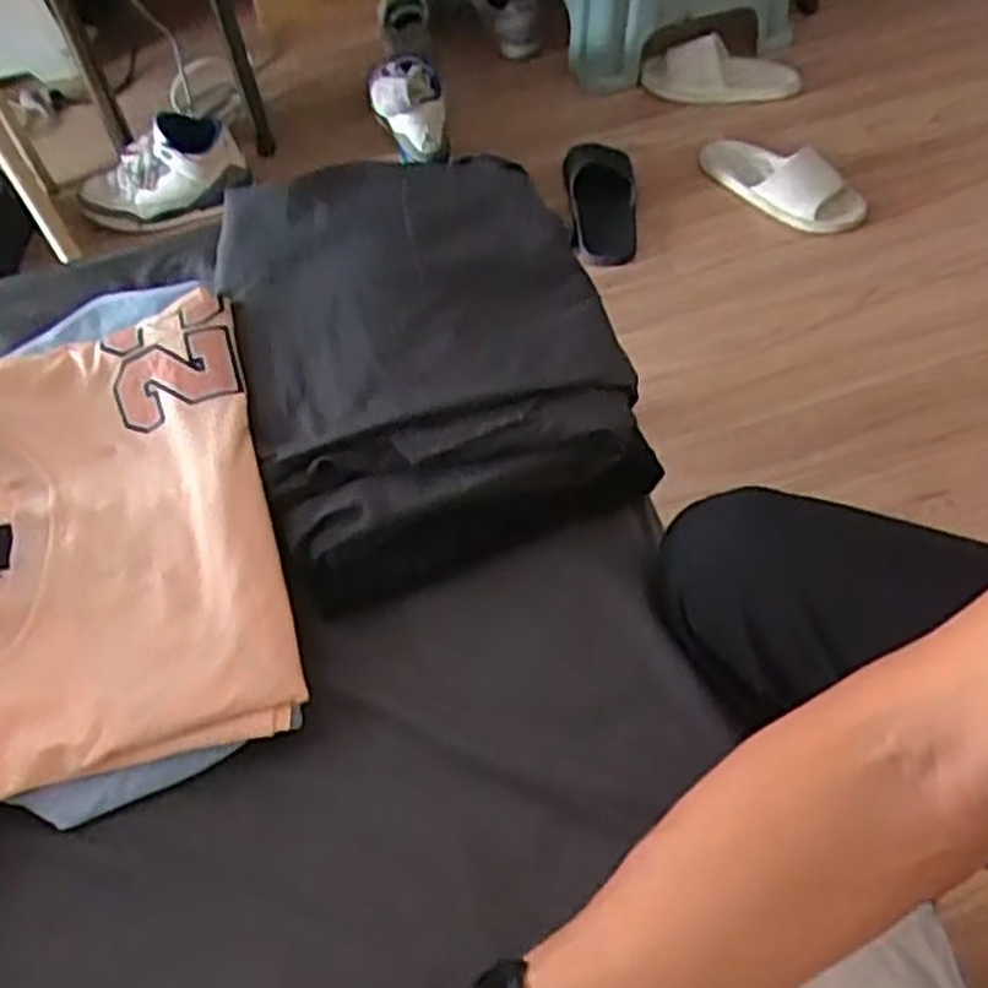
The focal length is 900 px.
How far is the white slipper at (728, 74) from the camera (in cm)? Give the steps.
Edge pixels: (640, 76), (801, 76)
Actual span across the line of sight ≈ 27.2 cm
Span in pixels = 801 - 640 = 161 px
Depth = focal length × actual span / span in pixels = 900 × 27.2 / 161 = 152.0 cm
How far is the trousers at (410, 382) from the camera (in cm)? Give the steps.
Edge pixels: (354, 162), (481, 558)
Actual span across the line of sight ≈ 30.5 cm
Span in pixels = √((481 - 354)² + (558 - 162)²) = 416 px
Depth = focal length × actual span / span in pixels = 900 × 30.5 / 416 = 66.0 cm
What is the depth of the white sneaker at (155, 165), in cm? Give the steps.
Edge pixels: (102, 226), (219, 120)
Actual span across the line of sight ≈ 25.3 cm
Span in pixels = √((219 - 102)² + (226 - 120)²) = 158 px
Depth = focal length × actual span / span in pixels = 900 × 25.3 / 158 = 144.1 cm
